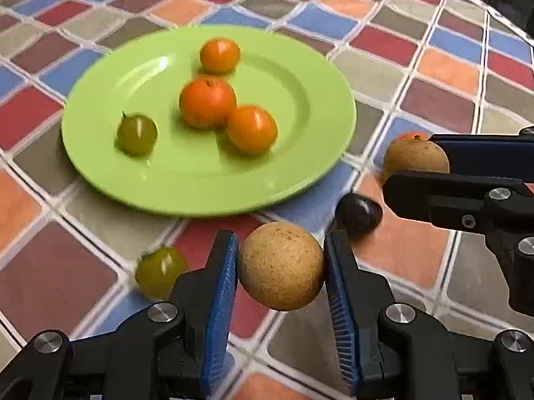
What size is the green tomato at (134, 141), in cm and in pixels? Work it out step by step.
Actual size ≈ 2.9 cm
Edge pixels: (129, 156), (144, 114)
Apparent size = sqrt((144 - 129)^2 + (156 - 114)^2) = 45 px
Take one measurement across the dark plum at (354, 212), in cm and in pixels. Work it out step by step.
Actual size ≈ 2.7 cm
Edge pixels: (340, 198), (373, 231)
Apparent size = sqrt((373 - 340)^2 + (231 - 198)^2) = 47 px
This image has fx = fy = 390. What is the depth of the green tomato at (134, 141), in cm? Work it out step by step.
Distance = focal length * actual size / apparent size = 390 * 2.9 / 45 = 25.1 cm
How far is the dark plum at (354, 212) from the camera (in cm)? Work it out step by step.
Distance = focal length * actual size / apparent size = 390 * 2.7 / 47 = 22.4 cm
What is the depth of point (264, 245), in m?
0.110
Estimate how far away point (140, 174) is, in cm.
22.9
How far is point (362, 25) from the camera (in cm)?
43.7
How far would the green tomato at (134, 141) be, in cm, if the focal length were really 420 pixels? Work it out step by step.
Distance = focal length * actual size / apparent size = 420 * 2.9 / 45 = 27.1 cm
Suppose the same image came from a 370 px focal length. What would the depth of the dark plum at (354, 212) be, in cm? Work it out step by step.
Distance = focal length * actual size / apparent size = 370 * 2.7 / 47 = 21.3 cm
